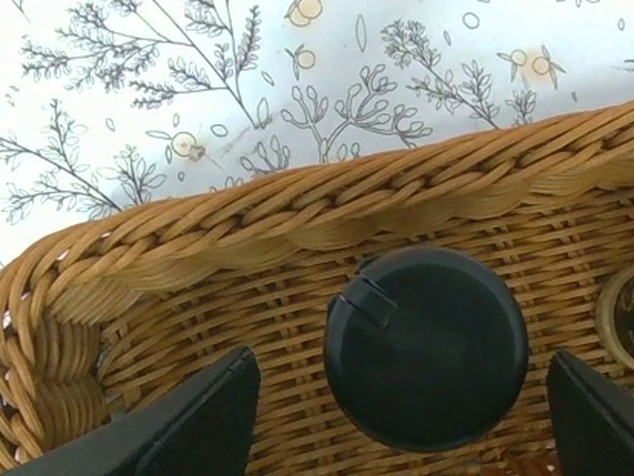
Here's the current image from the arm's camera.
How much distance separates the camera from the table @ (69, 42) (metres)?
0.241 m
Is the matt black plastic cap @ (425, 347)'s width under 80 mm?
Yes
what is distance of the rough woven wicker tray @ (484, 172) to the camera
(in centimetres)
18.7 cm
